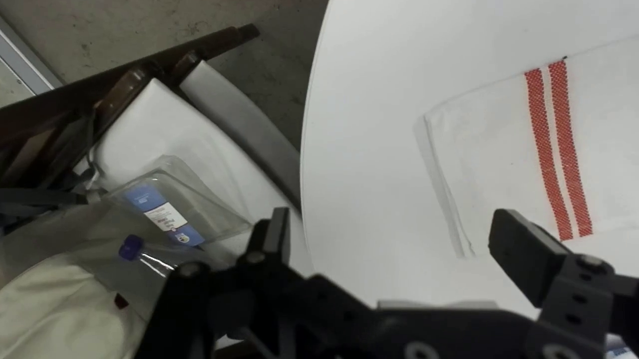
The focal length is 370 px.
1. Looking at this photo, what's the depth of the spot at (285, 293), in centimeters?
9.3
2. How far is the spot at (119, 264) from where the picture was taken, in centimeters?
48.0
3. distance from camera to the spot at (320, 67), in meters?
0.281
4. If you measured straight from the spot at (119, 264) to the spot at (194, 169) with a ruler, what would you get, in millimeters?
156
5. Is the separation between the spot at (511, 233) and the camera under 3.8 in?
no
